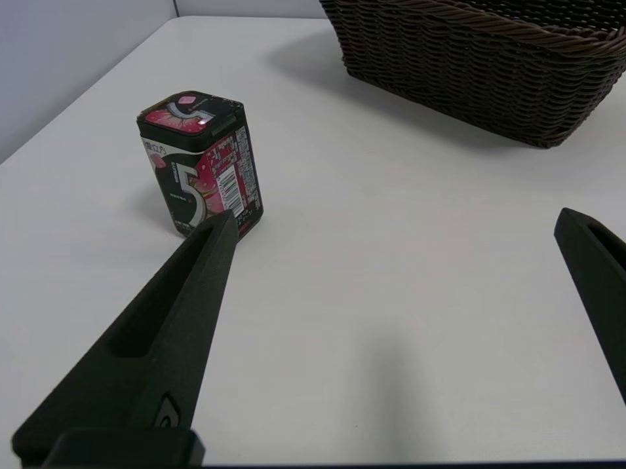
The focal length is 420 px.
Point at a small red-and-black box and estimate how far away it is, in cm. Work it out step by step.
Position in the image: (201, 164)
Edges: (156, 177), (253, 156)
Apparent size = √((253 − 156)² + (177 − 156)²) = 99 px
True size ≈ 5.2 cm
Depth = focal length × true size ÷ apparent size = 420 × 5.2 ÷ 99 = 22.1 cm
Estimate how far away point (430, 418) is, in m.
0.18
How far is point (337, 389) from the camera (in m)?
0.19
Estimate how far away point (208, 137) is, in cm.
20.3
